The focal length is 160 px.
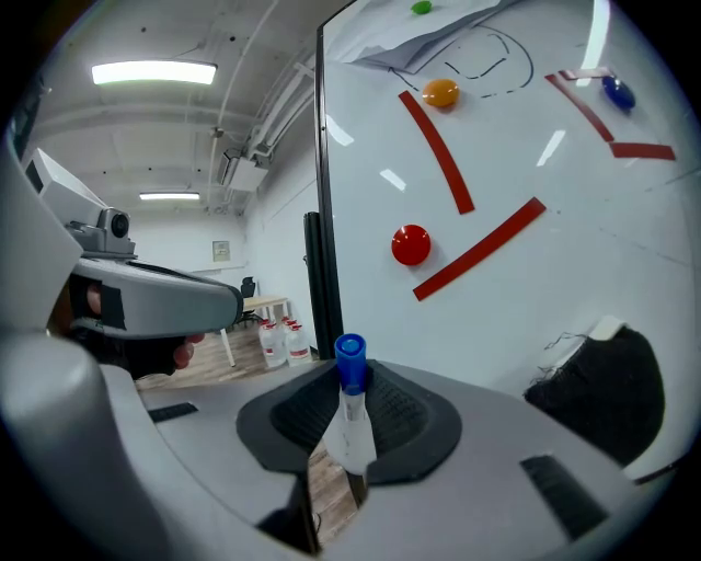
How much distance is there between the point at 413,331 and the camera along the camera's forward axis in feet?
0.411

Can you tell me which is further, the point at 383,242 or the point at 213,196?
the point at 213,196

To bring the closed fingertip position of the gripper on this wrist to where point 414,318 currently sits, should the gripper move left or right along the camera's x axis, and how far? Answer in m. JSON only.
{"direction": "right", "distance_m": 0.055}

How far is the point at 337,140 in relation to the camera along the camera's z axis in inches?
6.15

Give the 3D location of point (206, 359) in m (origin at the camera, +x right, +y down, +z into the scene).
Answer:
(-2.333, 1.298, 1.969)

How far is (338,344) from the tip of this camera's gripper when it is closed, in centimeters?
1.6

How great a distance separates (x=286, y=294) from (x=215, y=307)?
8.761 feet

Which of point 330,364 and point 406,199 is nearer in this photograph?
point 330,364

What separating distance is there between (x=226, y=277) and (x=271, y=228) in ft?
7.813

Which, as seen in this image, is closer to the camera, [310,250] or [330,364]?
[330,364]

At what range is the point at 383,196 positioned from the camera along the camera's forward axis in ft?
0.428

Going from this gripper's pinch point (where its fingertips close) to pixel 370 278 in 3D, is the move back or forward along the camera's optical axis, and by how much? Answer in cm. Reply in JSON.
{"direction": "forward", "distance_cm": 4.3}

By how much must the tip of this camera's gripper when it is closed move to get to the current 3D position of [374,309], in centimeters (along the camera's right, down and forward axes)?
(2.6, -2.5, 4.3)

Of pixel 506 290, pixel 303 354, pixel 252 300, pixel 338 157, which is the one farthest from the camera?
pixel 252 300

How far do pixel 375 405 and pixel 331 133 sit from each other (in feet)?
0.878

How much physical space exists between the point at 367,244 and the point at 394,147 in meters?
0.089

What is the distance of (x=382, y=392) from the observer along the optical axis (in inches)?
3.17

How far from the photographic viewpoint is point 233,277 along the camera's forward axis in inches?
156.34

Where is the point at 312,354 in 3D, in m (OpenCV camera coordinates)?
(-0.545, 1.031, 2.101)

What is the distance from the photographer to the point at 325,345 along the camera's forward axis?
193 mm

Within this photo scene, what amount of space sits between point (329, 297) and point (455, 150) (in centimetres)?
17.9

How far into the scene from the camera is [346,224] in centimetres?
16.2

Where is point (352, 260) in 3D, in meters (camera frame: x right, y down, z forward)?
(-0.001, -0.018, 0.161)

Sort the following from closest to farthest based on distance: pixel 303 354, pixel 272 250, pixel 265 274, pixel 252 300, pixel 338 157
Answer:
pixel 338 157
pixel 303 354
pixel 252 300
pixel 272 250
pixel 265 274

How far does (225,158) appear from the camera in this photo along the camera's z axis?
185.8 centimetres

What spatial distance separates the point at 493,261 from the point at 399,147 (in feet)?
0.373

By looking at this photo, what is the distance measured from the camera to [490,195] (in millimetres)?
80
